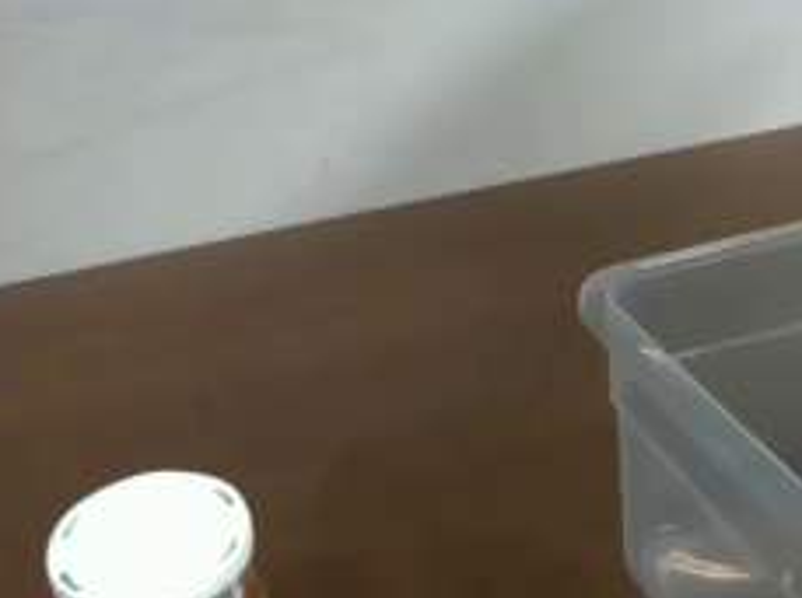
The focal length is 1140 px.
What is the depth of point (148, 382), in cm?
50.9
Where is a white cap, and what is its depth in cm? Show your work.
Pixel: (152, 547)
Endpoints: (47, 549), (250, 549)
Span in pixels = 250 - 47 = 203 px
Actual span ≈ 3.4 cm
Distance = focal length × actual span / span in pixels = 1140 × 3.4 / 203 = 19.1 cm
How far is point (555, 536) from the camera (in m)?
0.387
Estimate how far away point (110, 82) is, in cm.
58.4
